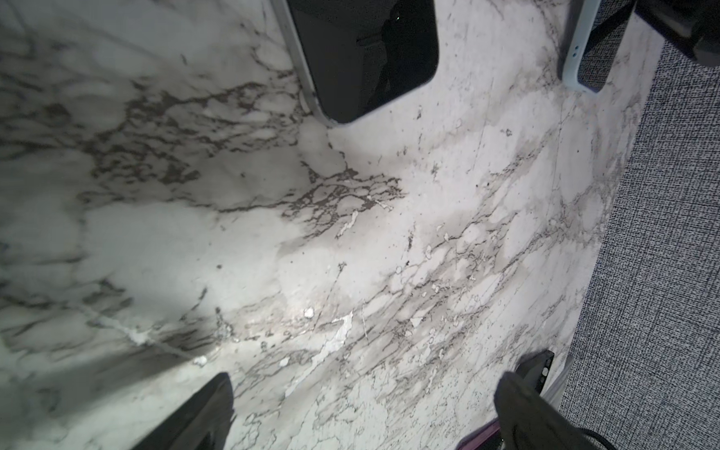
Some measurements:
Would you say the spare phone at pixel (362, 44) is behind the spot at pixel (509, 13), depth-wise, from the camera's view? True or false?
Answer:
False.
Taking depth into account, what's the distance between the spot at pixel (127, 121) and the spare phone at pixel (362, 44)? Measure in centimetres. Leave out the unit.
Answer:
8.1
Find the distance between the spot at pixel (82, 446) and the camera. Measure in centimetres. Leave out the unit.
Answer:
8.6
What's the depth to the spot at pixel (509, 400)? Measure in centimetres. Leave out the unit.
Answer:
8.0
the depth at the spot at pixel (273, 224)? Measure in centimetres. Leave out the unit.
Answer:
10.9
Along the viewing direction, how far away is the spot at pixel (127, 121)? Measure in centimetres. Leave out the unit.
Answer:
7.7
